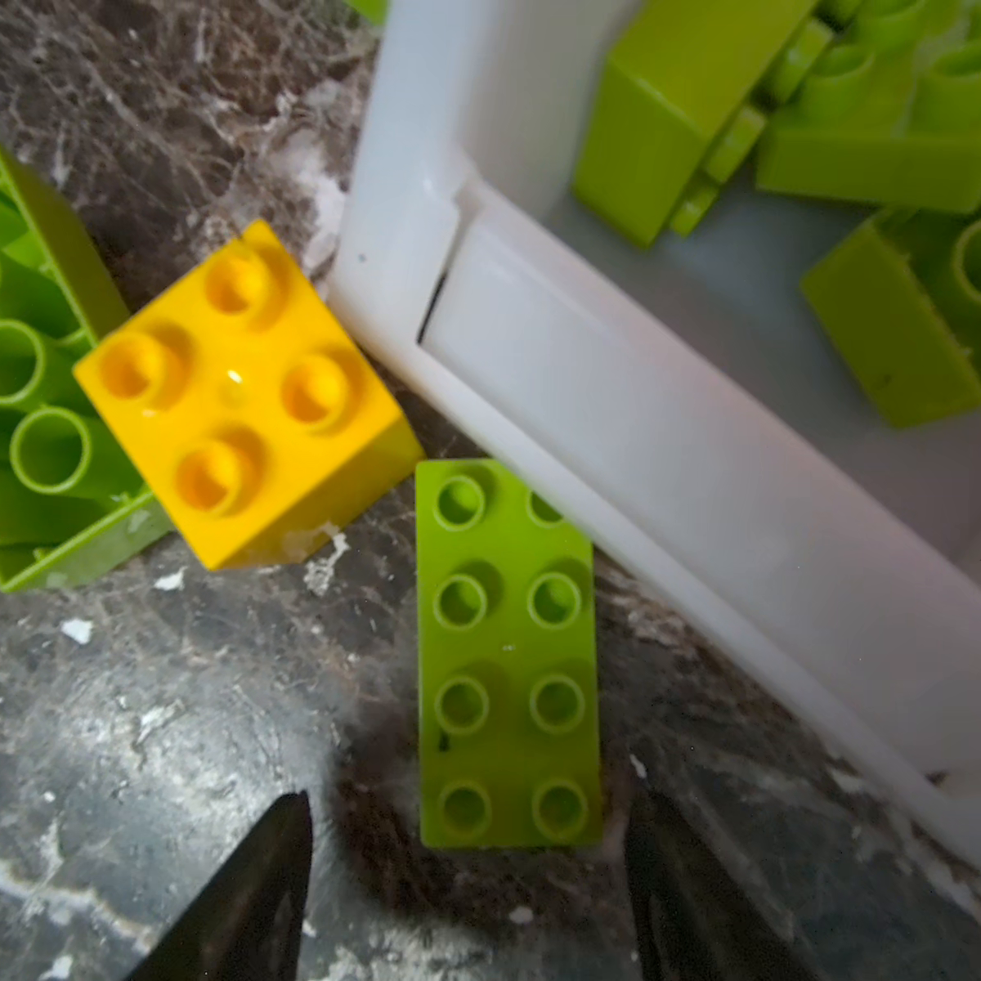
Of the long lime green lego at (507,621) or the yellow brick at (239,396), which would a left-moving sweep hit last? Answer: The yellow brick.
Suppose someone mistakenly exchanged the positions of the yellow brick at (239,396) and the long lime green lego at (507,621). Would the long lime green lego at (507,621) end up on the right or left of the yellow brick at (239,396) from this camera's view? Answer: Left.
